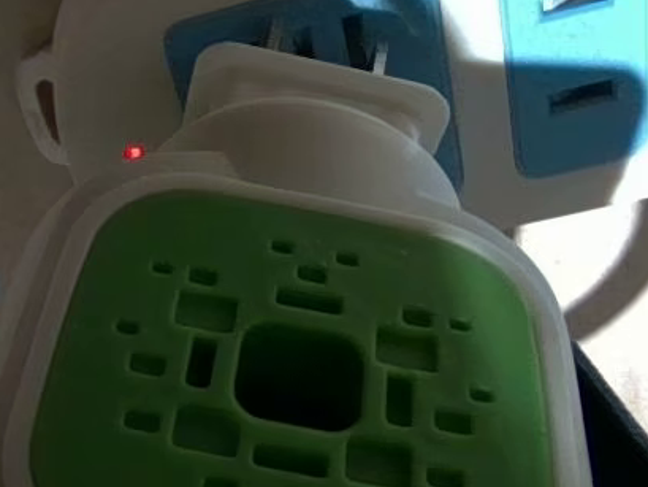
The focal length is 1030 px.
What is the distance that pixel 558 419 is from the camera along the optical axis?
0.086 m

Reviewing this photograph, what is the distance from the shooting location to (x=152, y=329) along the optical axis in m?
0.081

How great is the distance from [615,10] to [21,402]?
0.353 feet

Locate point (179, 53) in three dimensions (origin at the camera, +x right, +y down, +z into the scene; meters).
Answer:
(-0.021, -0.027, 0.150)

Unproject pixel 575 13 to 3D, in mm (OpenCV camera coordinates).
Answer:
(33, -31, 152)

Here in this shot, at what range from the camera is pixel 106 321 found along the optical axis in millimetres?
81

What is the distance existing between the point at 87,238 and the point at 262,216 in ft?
0.051

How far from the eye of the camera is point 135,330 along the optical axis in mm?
81

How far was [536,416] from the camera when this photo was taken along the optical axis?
0.084m

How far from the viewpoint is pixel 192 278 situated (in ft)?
0.285

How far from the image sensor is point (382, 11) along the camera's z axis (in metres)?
0.149

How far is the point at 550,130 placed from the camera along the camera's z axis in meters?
0.161

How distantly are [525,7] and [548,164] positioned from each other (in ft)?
0.081

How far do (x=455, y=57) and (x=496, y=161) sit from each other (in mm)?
18

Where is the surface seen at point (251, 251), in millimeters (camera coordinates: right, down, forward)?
(-7, 1, 89)

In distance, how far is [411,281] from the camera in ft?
0.296
